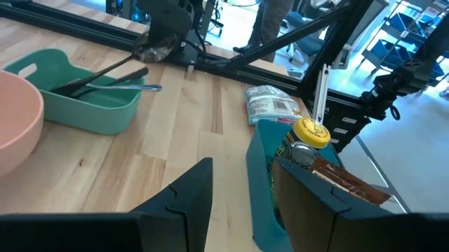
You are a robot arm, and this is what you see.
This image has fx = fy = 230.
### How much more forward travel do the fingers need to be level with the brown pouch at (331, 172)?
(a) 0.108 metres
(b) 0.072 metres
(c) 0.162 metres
(a) 0.108 metres

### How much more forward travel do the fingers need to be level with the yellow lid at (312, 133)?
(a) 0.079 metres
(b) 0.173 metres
(b) 0.173 metres

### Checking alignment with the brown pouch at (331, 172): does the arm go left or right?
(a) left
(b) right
(b) right

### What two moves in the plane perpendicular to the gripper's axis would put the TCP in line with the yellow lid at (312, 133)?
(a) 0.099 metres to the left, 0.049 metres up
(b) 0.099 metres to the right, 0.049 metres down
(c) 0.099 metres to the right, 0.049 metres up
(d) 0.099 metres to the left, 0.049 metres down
(b) 0.099 metres to the right, 0.049 metres down

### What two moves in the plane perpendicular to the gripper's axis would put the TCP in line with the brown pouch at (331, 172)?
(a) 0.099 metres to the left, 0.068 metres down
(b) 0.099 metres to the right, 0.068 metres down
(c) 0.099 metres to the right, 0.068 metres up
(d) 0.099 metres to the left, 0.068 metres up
(b) 0.099 metres to the right, 0.068 metres down

